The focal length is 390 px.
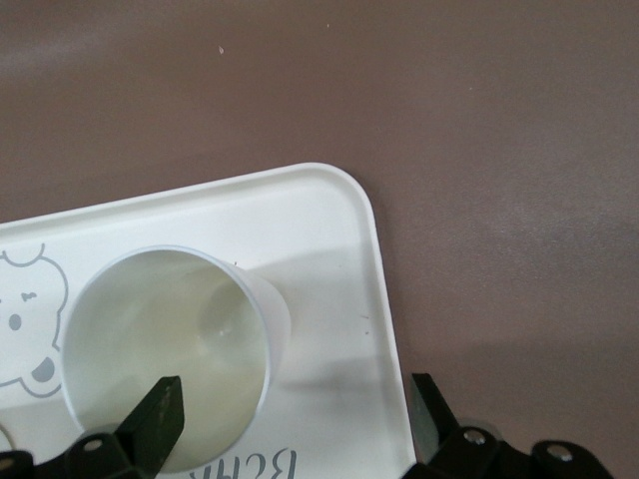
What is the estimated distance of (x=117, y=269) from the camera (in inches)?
5.82

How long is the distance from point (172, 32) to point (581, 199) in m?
0.252

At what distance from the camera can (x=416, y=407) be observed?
136 millimetres

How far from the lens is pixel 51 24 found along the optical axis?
9.67 inches

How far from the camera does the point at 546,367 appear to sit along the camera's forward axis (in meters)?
0.194

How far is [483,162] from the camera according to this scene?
20.5cm

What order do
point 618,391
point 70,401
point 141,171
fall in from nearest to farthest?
point 70,401
point 618,391
point 141,171

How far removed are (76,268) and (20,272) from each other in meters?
0.037

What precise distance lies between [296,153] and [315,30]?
73 millimetres

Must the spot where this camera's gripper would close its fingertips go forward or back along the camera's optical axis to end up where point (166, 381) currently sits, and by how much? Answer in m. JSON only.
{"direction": "back", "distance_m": 0.023}

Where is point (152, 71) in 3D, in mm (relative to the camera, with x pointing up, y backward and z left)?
(104, -234, 104)

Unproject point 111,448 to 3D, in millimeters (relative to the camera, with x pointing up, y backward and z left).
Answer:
(-56, -102, 56)

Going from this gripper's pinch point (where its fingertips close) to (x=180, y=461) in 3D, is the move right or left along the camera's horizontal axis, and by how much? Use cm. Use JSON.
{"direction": "left", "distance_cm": 4.0}

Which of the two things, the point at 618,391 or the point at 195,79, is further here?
the point at 195,79

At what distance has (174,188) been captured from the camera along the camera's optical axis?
0.743ft

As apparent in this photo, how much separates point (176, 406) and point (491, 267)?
0.161m

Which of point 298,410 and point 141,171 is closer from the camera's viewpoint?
point 298,410

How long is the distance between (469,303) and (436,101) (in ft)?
0.363

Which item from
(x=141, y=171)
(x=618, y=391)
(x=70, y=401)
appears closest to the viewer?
(x=70, y=401)

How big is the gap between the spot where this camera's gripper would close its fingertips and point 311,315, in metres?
0.047

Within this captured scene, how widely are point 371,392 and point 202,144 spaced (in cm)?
16.8

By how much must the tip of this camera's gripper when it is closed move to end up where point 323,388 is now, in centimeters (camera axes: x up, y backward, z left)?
(-1.8, -3.9, -1.2)

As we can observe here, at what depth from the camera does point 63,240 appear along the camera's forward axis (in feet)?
0.754

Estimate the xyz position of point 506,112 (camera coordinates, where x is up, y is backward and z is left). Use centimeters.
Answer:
(6.9, -20.6, -9.9)

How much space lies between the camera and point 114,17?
240mm

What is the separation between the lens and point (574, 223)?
7.76 inches

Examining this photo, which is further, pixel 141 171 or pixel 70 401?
pixel 141 171
